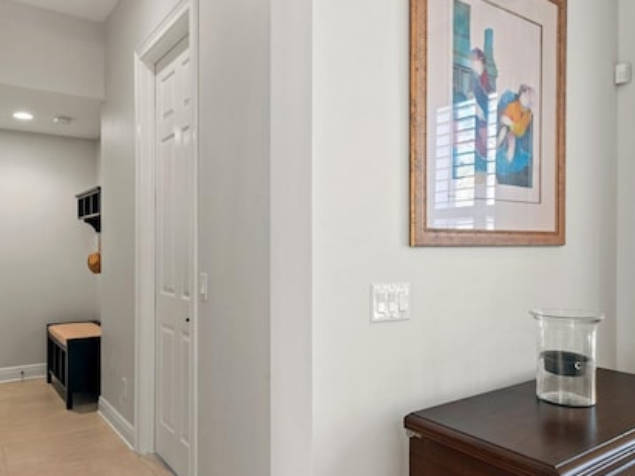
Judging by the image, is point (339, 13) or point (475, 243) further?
point (475, 243)

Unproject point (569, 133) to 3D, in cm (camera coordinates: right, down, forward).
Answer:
(109, -45, 220)

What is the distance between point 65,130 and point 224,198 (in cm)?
351

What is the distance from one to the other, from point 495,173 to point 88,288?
468 cm

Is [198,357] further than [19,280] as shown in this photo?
No

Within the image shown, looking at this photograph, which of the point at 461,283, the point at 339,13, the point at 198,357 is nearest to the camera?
the point at 339,13

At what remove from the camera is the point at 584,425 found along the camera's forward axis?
1401mm

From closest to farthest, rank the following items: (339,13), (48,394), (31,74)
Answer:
1. (339,13)
2. (31,74)
3. (48,394)

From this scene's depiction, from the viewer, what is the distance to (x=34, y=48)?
366 centimetres

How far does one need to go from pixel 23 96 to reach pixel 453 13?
336 centimetres

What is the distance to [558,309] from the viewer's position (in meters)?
2.09

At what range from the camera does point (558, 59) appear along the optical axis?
2.12 meters

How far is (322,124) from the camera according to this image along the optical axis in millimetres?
1441

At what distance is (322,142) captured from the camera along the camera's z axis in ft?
4.72

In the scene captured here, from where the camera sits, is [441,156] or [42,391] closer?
[441,156]

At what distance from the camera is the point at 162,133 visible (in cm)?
306

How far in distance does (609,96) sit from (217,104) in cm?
183

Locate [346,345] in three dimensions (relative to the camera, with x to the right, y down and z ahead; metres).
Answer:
(0.09, 0.32, 1.46)

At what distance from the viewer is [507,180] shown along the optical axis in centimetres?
189

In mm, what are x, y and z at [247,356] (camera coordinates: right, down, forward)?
(-269, 459, 1932)

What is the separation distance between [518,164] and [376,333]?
909mm

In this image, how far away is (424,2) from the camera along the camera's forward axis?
1.64 m

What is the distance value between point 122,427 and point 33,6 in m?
3.06
